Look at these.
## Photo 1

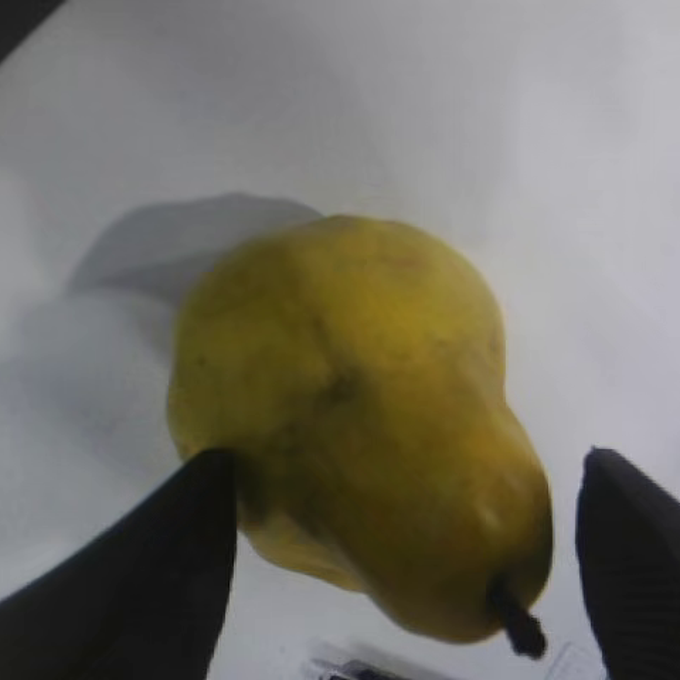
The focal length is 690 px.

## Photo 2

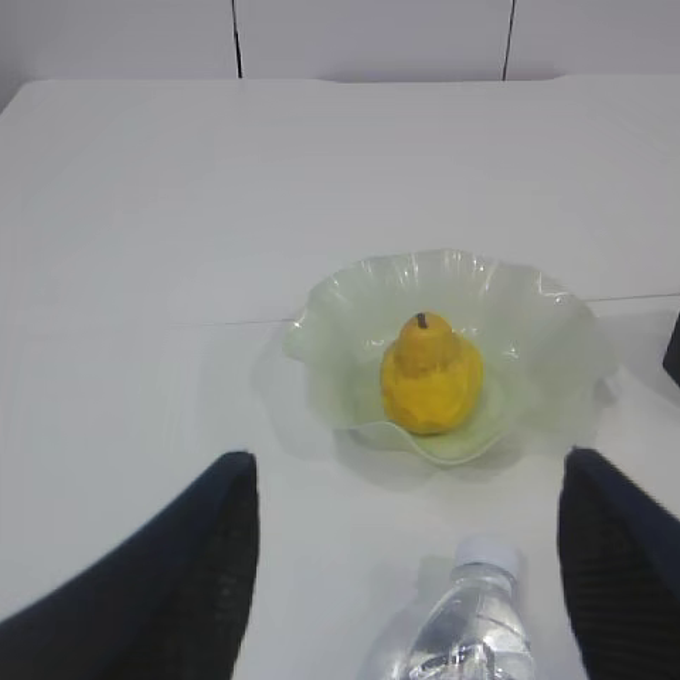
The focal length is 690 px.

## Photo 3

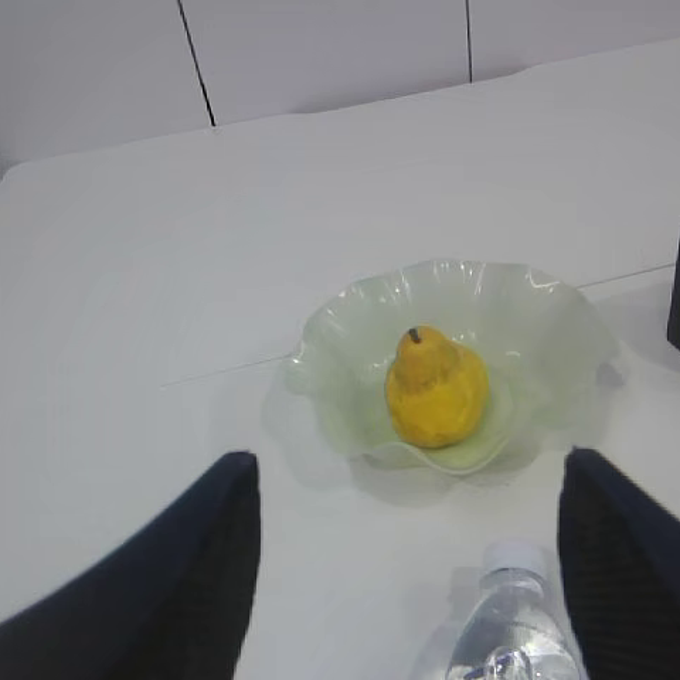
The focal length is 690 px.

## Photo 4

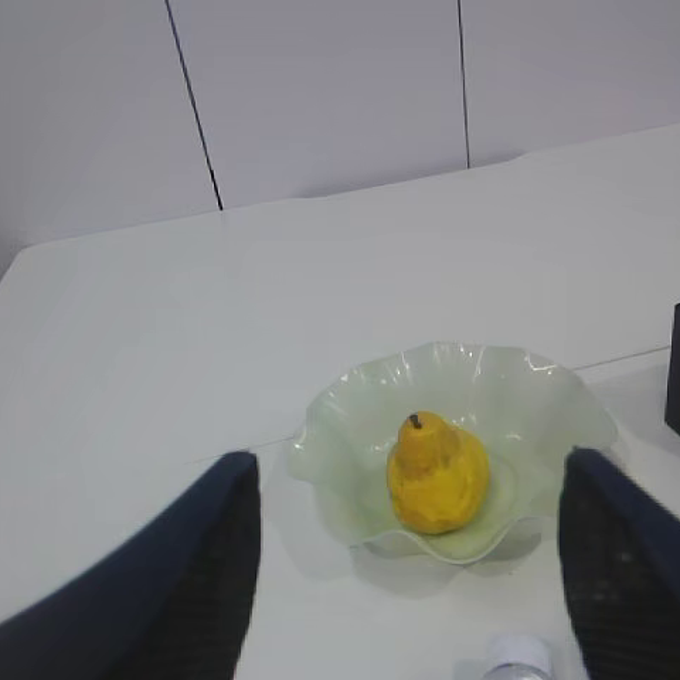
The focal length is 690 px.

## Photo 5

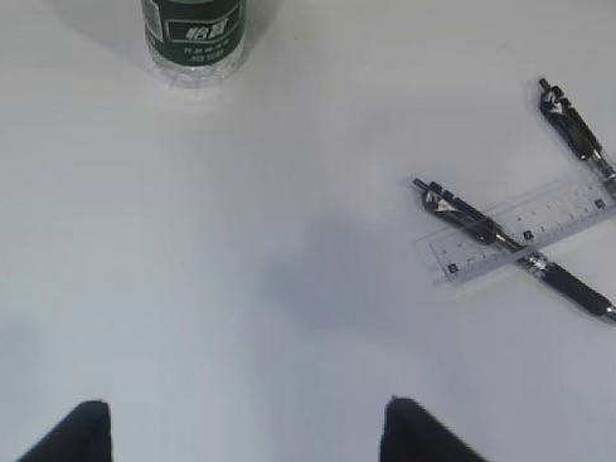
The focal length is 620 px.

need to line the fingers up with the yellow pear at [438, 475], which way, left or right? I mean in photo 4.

right

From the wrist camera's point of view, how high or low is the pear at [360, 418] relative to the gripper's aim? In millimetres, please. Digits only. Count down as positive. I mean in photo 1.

-22

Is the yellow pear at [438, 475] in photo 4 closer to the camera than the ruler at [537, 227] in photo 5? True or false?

False.

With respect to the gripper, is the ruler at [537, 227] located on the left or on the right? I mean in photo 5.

right

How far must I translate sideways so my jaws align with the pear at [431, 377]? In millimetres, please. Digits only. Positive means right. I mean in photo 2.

18

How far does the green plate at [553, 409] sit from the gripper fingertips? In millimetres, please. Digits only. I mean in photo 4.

409

